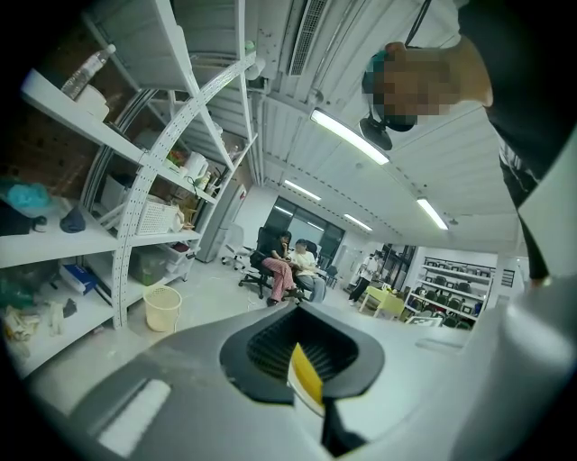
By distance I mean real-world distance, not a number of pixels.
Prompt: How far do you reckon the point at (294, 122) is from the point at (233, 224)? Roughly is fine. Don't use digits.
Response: two hundred sixteen centimetres

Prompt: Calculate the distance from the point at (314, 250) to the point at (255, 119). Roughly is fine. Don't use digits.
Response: two hundred fifty centimetres

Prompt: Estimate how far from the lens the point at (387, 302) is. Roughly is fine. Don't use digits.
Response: two hundred forty-seven centimetres

